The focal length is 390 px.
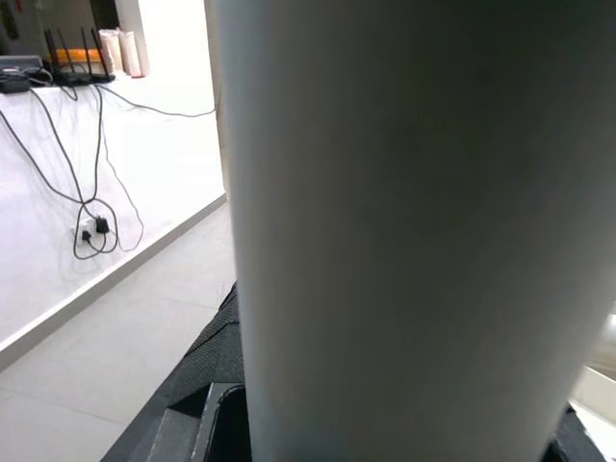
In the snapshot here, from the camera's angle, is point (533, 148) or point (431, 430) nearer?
point (533, 148)

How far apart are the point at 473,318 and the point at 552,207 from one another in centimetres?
2.5

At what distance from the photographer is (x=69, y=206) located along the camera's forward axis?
1.459 m

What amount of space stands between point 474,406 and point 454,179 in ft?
0.170

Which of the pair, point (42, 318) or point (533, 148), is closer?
point (533, 148)

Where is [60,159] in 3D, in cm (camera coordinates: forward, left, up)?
(139.4, 87.3, 24.1)

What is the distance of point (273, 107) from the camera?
76mm

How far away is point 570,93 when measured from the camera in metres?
0.064

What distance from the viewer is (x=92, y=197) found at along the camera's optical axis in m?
1.549

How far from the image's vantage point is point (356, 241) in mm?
76

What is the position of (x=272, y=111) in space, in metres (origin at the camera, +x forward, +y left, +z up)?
(0.076, 0.006, 0.022)

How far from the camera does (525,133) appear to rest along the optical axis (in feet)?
0.217

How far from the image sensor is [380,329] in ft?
0.264

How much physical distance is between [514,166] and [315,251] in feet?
0.128

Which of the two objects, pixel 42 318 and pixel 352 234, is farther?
pixel 42 318

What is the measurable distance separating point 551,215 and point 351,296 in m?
0.040

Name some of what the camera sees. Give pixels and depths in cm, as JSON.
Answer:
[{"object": "leg", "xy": [414, 232], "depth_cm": 7.3}]

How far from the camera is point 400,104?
6.7 centimetres
